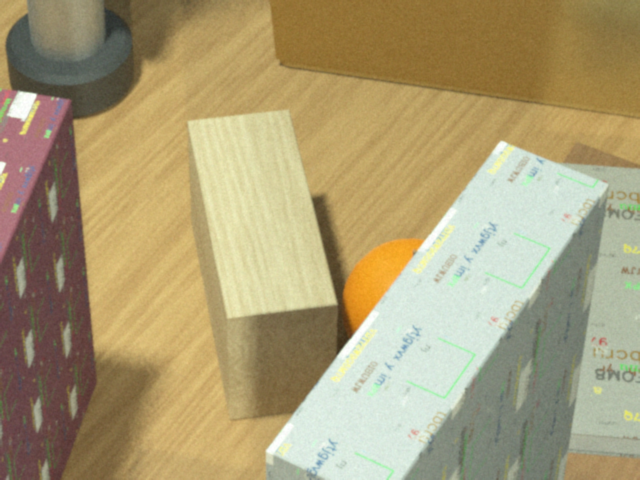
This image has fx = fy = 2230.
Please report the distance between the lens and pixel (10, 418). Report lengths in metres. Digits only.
1.09
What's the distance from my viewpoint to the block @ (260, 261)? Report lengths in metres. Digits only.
1.21
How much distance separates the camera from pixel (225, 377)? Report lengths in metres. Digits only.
1.24
